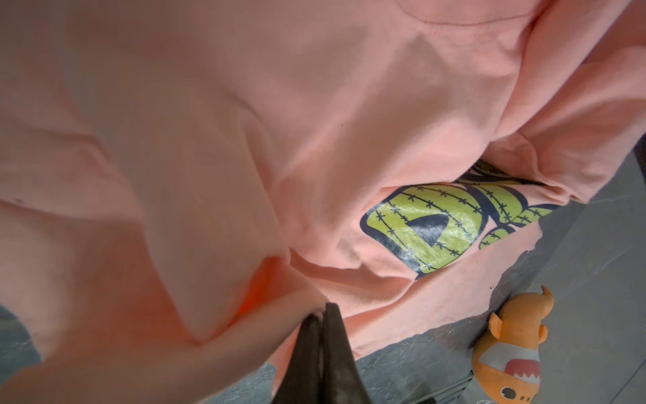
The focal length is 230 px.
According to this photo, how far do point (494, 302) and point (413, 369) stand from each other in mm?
210

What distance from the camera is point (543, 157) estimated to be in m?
0.149

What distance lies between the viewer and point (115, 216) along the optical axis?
8.7cm

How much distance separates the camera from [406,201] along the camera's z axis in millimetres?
132

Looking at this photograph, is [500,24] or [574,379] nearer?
[500,24]

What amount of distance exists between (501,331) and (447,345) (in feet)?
0.491

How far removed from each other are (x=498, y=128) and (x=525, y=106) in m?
0.017

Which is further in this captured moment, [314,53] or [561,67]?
[561,67]

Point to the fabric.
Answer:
[210, 140]

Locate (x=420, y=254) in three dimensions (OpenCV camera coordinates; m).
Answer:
(0.065, 0.037, 0.150)

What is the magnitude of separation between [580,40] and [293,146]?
0.159 meters

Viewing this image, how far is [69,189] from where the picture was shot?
0.077 metres

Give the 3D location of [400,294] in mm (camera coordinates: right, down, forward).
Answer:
(57, 68, 165)

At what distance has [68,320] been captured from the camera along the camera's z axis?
8.9 cm

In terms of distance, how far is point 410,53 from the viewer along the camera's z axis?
0.111 m

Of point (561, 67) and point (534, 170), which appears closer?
point (561, 67)

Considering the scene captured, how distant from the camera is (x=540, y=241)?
0.422 metres

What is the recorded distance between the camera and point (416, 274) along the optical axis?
16.2cm
